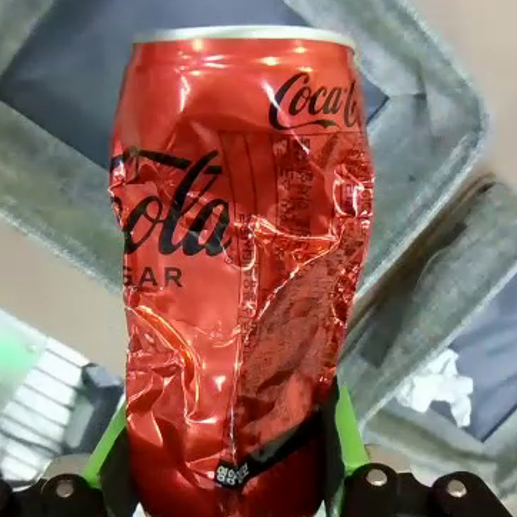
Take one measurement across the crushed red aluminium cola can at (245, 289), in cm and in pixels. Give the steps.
Physical span ≈ 5.1 cm
Edge pixels: (124, 289), (356, 289)
Span in the image = 356 - 124 = 232 px
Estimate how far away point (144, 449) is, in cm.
11.8
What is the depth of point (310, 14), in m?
0.291
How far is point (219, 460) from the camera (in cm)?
11.0
